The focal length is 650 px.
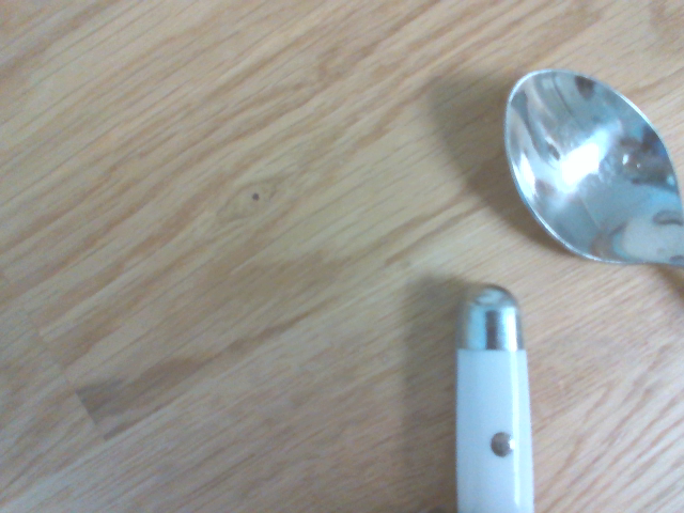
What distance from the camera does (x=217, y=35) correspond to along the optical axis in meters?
0.144

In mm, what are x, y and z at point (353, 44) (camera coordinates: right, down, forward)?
(2, -47, 148)

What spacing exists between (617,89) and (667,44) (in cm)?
1.7

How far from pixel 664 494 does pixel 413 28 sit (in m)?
0.120

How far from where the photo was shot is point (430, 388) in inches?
5.65

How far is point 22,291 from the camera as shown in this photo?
0.448ft

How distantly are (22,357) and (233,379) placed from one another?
0.142ft

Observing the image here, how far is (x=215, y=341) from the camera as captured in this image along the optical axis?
0.140 metres

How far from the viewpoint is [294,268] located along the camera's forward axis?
142 millimetres

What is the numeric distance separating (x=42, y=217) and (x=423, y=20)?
95 millimetres

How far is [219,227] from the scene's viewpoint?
141 millimetres

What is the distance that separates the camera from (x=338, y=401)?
0.464 feet

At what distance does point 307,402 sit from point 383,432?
1.8 cm

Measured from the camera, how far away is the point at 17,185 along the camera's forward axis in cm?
13.8

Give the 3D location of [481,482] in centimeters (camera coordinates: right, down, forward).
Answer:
(2.7, 4.5, 12.6)

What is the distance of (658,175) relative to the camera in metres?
0.142

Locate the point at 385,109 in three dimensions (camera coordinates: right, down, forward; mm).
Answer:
(9, -32, 147)
